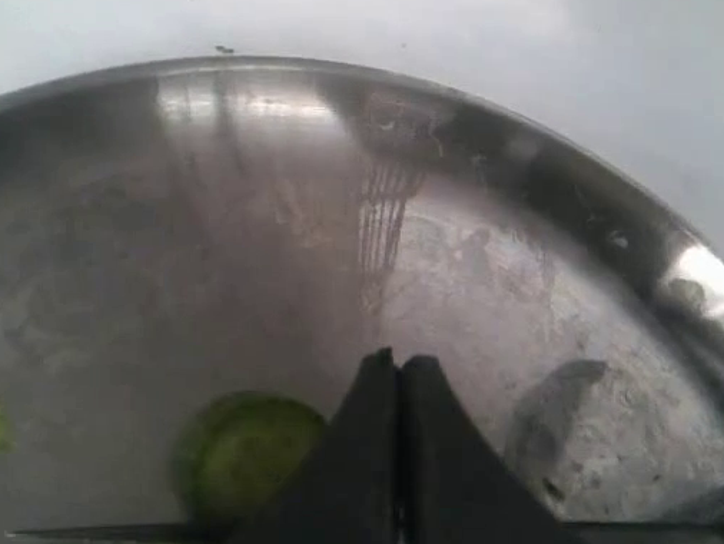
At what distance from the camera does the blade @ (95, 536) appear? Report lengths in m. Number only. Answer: 0.123
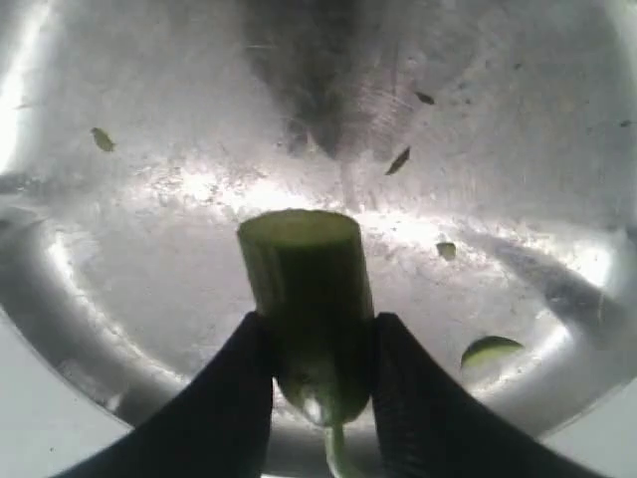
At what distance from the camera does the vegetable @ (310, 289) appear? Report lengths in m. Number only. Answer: 0.110
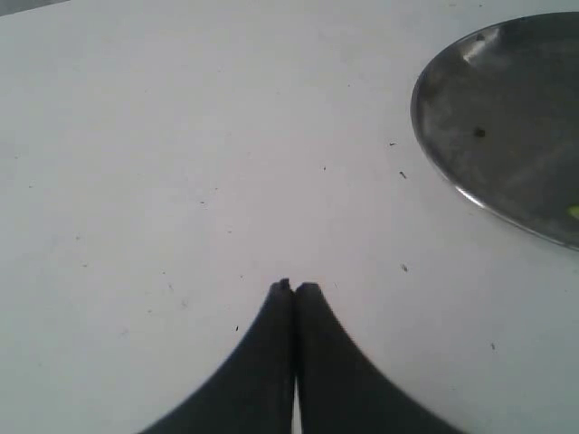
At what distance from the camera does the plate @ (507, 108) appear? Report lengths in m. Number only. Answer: 0.322
